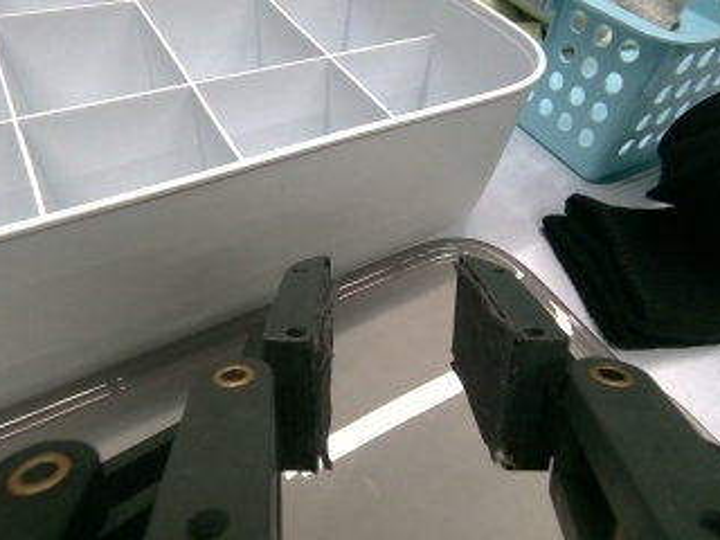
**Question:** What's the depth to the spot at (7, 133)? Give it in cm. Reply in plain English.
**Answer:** It's roughly 16.1 cm from the lens.

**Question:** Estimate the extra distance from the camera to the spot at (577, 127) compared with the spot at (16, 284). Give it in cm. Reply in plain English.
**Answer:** Around 14.1 cm, I think.

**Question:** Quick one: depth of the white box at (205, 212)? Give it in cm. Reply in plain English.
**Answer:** The depth is 13.3 cm.

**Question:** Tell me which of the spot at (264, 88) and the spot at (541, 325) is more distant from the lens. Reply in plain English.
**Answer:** The farther one is the spot at (264, 88).

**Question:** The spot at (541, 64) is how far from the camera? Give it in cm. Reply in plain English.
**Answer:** I'd say 18.0 cm.

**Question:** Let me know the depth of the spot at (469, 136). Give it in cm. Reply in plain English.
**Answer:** Depth: 17.4 cm.

